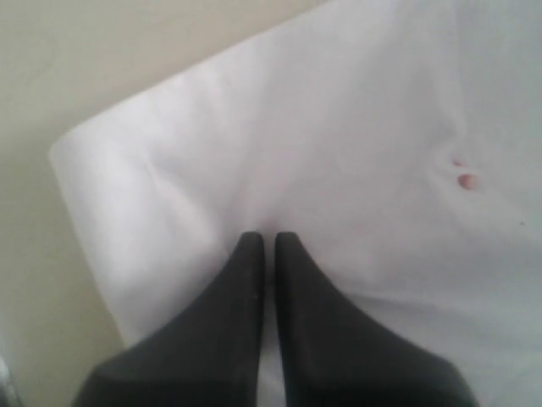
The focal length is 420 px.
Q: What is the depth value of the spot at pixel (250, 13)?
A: ~135 millimetres
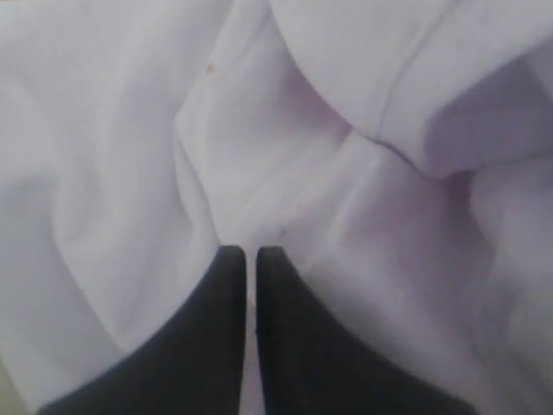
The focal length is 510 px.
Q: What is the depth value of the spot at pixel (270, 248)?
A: ~114 millimetres
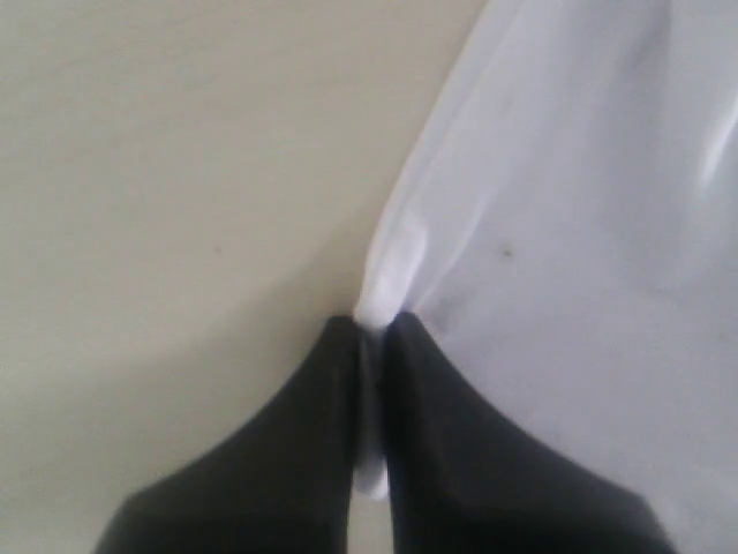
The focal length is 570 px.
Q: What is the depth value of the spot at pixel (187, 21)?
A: ~94 millimetres
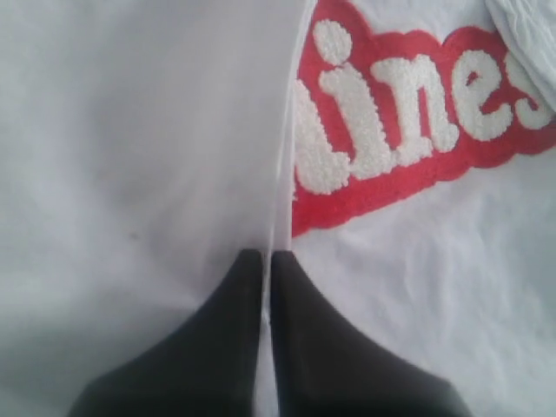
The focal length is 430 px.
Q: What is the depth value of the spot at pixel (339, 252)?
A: ~159 millimetres
